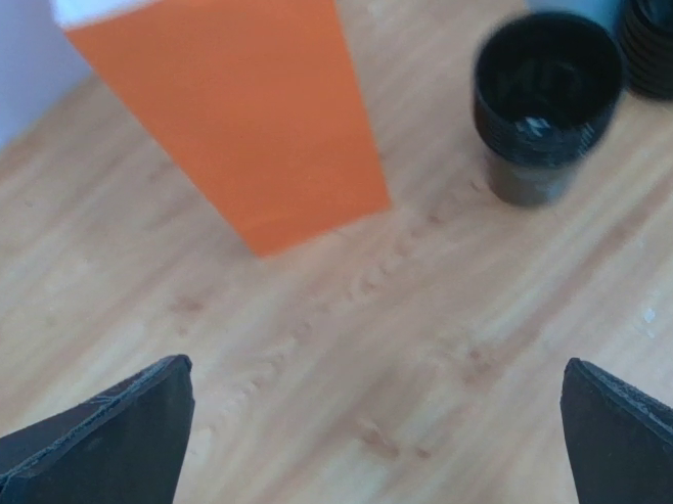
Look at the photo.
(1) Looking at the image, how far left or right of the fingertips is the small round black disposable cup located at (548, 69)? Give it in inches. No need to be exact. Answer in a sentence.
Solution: The lateral offset of the small round black disposable cup located at (548, 69) from the gripper fingertips is 4in to the right.
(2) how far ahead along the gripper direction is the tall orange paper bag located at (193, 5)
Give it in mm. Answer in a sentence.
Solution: The tall orange paper bag located at (193, 5) lies ahead of the gripper tips, along the gripper axis, by 190mm.
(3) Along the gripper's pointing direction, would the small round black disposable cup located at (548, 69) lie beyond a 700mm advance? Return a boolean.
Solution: False
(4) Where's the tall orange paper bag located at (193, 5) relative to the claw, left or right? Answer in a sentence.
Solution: The lateral correction needed for the tall orange paper bag located at (193, 5) is to the left.
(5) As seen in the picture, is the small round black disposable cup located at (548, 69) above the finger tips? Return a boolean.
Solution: True.
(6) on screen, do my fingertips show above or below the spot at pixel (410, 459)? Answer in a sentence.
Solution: The fingertips appear above the spot at pixel (410, 459) in the shot.
